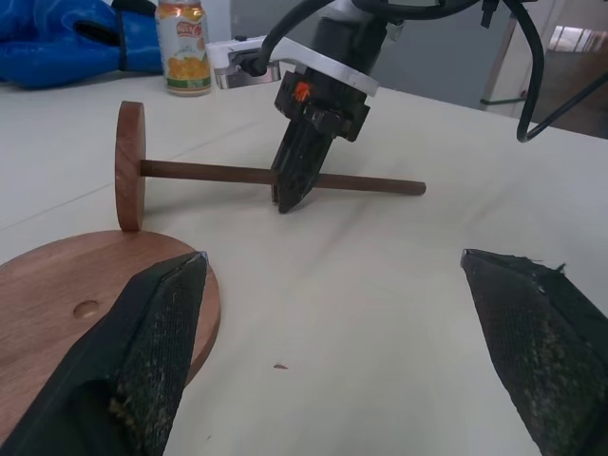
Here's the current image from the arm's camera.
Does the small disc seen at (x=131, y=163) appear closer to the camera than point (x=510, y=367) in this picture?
No

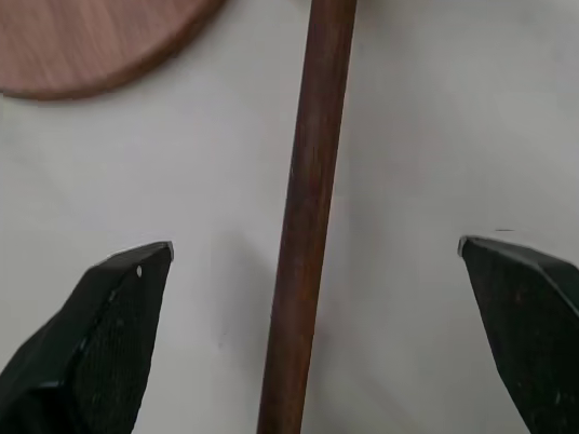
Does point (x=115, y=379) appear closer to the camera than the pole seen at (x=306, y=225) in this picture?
Yes

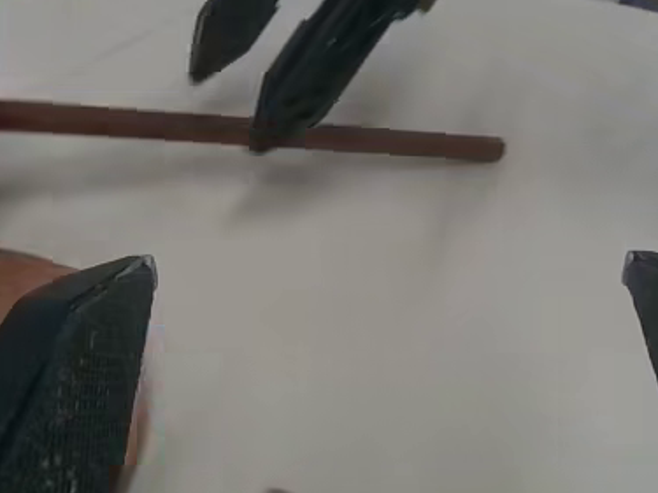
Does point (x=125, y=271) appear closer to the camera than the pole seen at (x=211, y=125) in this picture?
Yes

